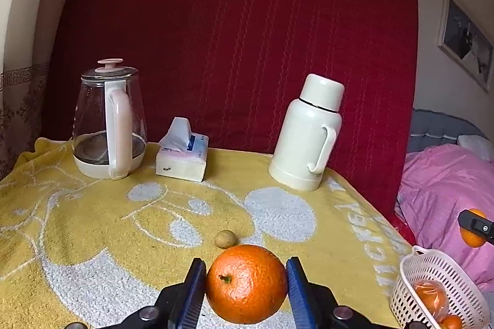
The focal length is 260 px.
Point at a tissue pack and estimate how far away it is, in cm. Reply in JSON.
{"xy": [189, 163], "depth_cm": 45.9}
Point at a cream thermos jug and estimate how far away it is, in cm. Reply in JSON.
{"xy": [311, 124], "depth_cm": 48.3}
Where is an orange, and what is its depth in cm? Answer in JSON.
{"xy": [247, 282], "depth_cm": 10.4}
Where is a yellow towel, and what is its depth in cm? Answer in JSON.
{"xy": [59, 246], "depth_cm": 26.1}
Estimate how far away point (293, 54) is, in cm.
93.2
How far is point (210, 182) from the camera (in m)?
0.485
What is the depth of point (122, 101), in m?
0.323
